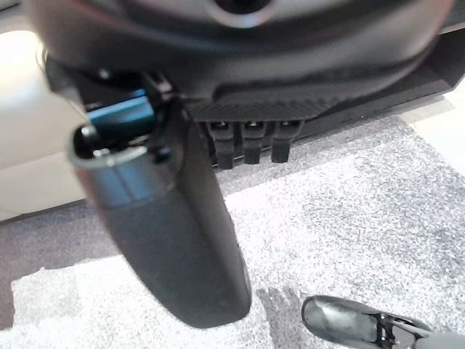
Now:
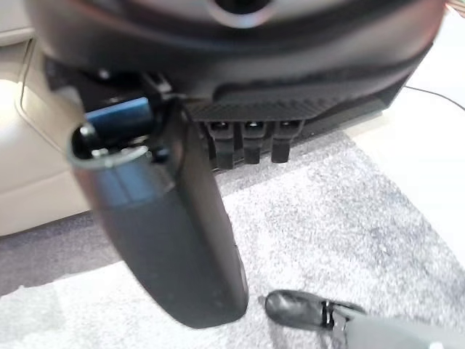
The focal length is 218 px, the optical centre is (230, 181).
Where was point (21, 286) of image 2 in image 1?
[42, 268]
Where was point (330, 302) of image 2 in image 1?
[386, 314]
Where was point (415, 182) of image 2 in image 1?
out of view
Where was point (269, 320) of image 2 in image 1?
[307, 330]
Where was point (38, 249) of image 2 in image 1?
[62, 230]
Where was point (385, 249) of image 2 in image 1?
[453, 256]
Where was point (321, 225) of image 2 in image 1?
[372, 223]
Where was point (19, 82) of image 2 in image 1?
hidden
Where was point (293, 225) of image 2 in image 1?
[336, 221]
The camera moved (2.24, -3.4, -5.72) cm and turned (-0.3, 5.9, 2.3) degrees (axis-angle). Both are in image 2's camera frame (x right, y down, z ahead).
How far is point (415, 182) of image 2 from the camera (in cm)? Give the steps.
Match in image 1: out of view, so can't triangulate
Estimated depth ≈ 54.8 cm
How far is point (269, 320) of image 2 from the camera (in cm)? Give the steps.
Match in image 1: (307, 330)
Lens distortion: small
Corrected for the turn = (307, 330) rotated by (0.3, -5.9, -2.3) degrees = (288, 321)
Shift in x = 288 - 269 = 19 px
Pixels from centre = 288 - 230 = 58 px
Depth = (focal length * move right - pixels from centre * move ahead) / shift = (218 * 2.24 - 58 * (-5.72)) / 19 = (488.32 - (-331.76)) / 19 = 820.08 / 19 = 43.2 cm
